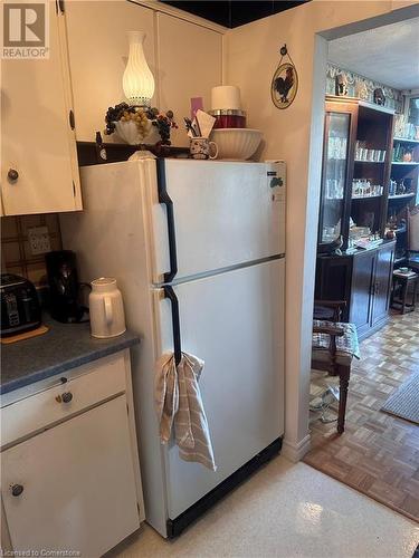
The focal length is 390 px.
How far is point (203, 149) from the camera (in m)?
1.695
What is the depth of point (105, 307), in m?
1.464
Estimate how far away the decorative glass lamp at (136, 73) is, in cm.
152.8
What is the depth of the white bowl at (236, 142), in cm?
177.1
